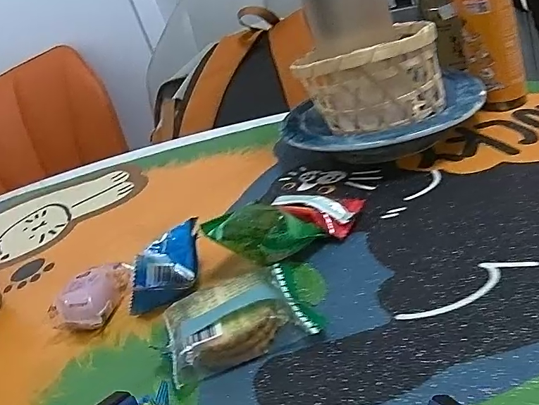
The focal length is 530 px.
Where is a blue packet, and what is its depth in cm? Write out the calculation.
Position in the image: (168, 264)
Edge pixels: (134, 266), (197, 266)
Span in pixels = 197 - 134 = 63 px
True span ≈ 3.8 cm
Depth = focal length * true span / span in pixels = 530 * 3.8 / 63 = 32.0 cm
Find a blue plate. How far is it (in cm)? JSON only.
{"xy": [305, 130], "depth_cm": 39.5}
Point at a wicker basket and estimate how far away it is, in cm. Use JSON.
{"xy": [383, 85], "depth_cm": 34.0}
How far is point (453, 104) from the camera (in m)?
0.357
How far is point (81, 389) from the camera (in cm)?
27.5
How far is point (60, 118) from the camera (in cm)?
112.3
